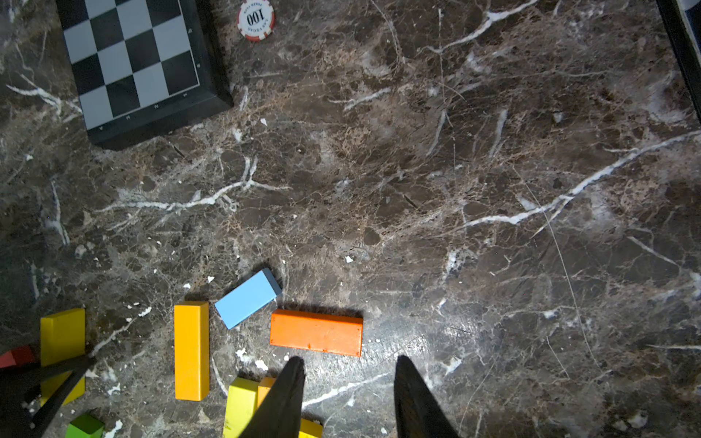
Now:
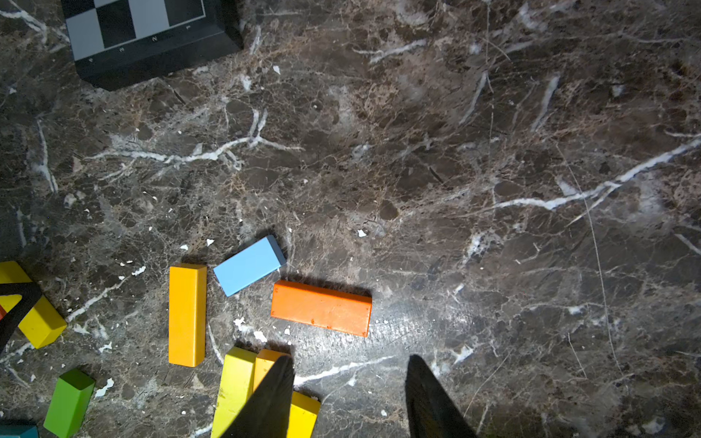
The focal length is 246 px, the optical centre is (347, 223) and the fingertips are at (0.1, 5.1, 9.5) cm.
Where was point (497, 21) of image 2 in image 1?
[449, 68]
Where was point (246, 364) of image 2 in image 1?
[249, 393]
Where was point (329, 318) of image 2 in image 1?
[324, 341]
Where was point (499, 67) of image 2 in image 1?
[455, 105]
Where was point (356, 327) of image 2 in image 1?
[350, 348]
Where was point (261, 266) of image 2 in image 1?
[258, 297]
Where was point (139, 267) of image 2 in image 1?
[145, 308]
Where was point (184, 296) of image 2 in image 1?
[188, 333]
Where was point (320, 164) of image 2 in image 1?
[306, 200]
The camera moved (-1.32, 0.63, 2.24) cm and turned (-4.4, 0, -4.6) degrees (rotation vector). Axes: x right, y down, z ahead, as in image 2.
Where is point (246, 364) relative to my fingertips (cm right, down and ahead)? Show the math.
In image 1: (249, 393)
Lens distortion: small
Without the rotation = (249, 393) rotated by (4.4, 0, 4.6) degrees = (242, 359)
Shift in y = 359 − 364 = -5 px, too small to triangulate
Depth by eye ≈ 23.2 cm
Right of the camera ≈ -9.5 cm
Down from the camera ≈ 12.4 cm
Offset = (right, down, depth) − fingertips = (-9.5, 12.4, 23.2) − (0.1, 5.1, 9.5) = (-9.6, 7.3, 13.7) cm
Between the fingers? no
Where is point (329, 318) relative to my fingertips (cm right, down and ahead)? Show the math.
In image 1: (324, 341)
Lens distortion: small, but non-square pixels can throw off triangulation
Depth by eye ≈ 21.7 cm
Right of the camera ≈ -1.6 cm
Down from the camera ≈ 7.8 cm
Offset = (right, down, depth) − fingertips = (-1.6, 7.8, 21.7) − (0.1, 5.1, 9.5) = (-1.7, 2.7, 12.2) cm
Between the fingers? no
